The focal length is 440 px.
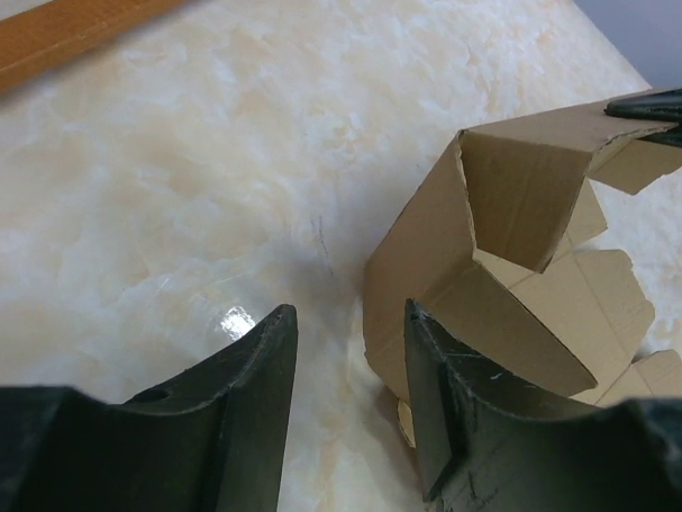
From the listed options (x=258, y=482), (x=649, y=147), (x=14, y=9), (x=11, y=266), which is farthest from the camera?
(x=649, y=147)

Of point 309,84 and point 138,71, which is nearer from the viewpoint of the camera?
point 138,71

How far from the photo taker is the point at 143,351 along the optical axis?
0.550ft

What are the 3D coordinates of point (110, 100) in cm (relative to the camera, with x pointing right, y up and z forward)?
(-10.5, 7.1, 19.9)

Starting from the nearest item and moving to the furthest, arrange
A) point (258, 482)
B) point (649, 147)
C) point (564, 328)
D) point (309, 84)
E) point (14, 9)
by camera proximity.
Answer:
point (258, 482) → point (14, 9) → point (649, 147) → point (309, 84) → point (564, 328)

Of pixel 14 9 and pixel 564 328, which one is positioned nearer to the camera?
pixel 14 9

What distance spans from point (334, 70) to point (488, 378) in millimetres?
245

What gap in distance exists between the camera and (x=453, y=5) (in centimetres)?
39.0

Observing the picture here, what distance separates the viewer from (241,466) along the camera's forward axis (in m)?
0.076

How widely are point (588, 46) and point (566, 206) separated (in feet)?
1.636

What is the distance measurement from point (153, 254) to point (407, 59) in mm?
239

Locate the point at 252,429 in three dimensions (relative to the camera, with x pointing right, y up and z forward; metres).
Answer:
(-0.017, -0.033, 0.084)

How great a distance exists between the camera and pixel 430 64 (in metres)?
0.336

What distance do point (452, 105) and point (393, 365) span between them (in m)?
0.224

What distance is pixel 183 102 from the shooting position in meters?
0.217

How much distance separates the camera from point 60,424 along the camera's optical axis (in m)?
0.035

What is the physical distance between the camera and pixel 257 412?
88mm

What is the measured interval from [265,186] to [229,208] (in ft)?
0.079

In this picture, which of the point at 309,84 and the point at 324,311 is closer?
the point at 324,311

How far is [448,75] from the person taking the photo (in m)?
0.342

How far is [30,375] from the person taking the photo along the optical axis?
148mm

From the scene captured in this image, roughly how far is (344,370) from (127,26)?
0.185 m

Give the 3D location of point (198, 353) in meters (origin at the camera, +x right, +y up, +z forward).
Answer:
(-0.057, -0.039, 0.177)
